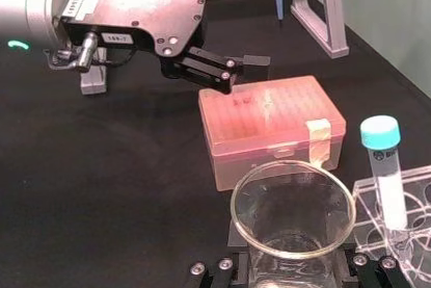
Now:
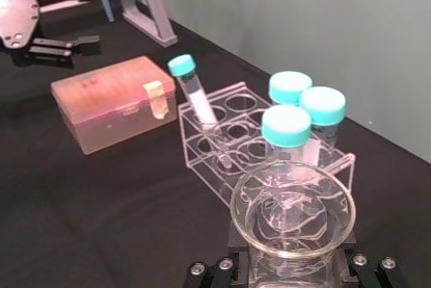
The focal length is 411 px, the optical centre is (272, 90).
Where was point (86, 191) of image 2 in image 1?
[210, 250]
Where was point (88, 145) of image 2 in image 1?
[224, 180]
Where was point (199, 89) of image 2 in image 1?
[397, 173]
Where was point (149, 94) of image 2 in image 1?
[311, 135]
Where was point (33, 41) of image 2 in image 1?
[189, 50]
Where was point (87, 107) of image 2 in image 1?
[234, 138]
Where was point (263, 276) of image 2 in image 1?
moved
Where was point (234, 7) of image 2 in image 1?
[408, 13]
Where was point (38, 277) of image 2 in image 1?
out of view
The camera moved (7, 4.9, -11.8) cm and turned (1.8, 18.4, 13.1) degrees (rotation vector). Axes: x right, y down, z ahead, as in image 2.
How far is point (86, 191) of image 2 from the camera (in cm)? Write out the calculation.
Same point in image 1: (210, 250)
Lens distortion: small
Corrected for the turn = (210, 250) rotated by (-1.8, -18.4, -13.1) degrees = (108, 308)
Parallax in y = 308 - 191 = 117 px
Pixels from centre = 308 - 90 = 218 px
Depth = (focal length · move down - pixels from centre · move ahead) / parallax = (411 · 4.9 - 218 · (-11.8)) / 117 = (2013.9 - (-2572.4)) / 117 = 4586.3 / 117 = 39.2 cm
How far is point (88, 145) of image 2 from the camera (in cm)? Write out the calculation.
Same point in image 1: (224, 180)
Lens distortion: small
Corrected for the turn = (224, 180) rotated by (-1.8, -18.4, -13.1) degrees = (107, 228)
Parallax in y = 228 - 145 = 83 px
Pixels from centre = 228 - 90 = 138 px
Depth = (focal length · move down - pixels from centre · move ahead) / parallax = (411 · 4.9 - 138 · (-11.8)) / 83 = (2013.9 - (-1628.4)) / 83 = 3642.3 / 83 = 43.9 cm
